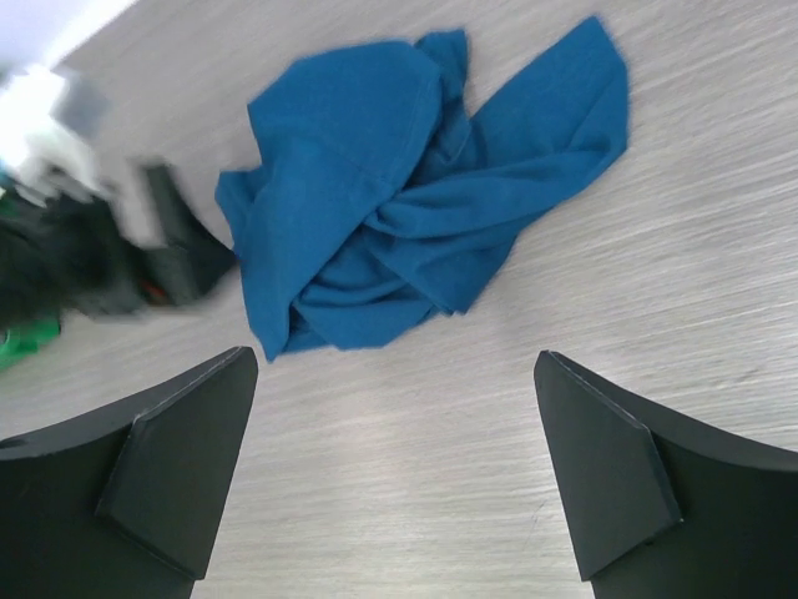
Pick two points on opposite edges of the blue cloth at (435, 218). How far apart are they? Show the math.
Real size ≈ 19.3 cm
Edges: (405, 42), (452, 313)
Size in the image = √((452 − 405)² + (313 − 42)²) = 275 px
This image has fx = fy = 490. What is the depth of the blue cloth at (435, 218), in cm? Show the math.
Distance from the camera = focal length × real size / size in the image = 490 × 19.3 / 275 = 34.4 cm
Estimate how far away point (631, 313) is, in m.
0.31
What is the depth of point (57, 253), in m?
0.27
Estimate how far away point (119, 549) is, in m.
0.08
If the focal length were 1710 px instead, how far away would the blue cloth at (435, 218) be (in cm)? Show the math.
Distance from the camera = focal length × real size / size in the image = 1710 × 19.3 / 275 = 120.0 cm
